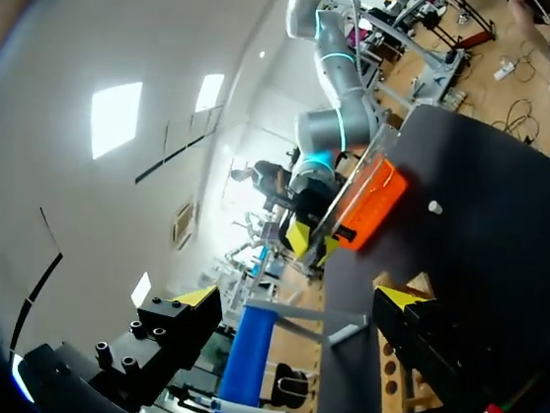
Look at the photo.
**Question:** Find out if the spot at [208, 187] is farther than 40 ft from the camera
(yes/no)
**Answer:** no

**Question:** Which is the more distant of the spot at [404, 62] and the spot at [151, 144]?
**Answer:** spot at [404, 62]

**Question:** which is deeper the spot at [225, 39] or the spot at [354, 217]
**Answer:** spot at [225, 39]

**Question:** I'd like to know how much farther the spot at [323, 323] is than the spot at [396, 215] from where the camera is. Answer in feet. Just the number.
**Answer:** 0.3

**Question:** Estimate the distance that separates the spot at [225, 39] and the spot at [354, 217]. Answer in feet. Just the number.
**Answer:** 10.4

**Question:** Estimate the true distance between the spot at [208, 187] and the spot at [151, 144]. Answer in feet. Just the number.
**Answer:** 8.8

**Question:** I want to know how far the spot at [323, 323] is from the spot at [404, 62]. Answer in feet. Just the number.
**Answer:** 13.7

